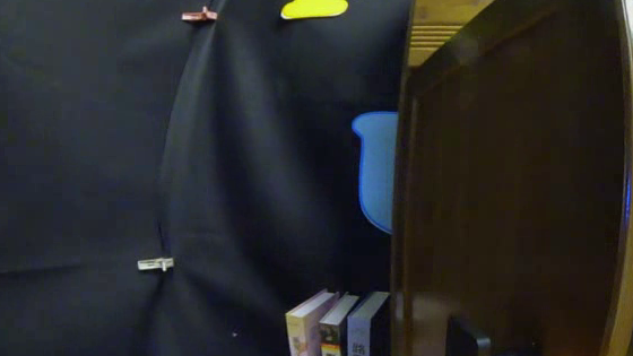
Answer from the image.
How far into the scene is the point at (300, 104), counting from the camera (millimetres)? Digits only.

876

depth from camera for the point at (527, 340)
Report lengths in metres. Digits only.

0.124

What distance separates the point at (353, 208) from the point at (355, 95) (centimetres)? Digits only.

29.8

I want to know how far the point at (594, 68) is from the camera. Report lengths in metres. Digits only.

0.097

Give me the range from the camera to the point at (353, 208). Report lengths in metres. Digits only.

0.833

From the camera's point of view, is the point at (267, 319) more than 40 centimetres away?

yes

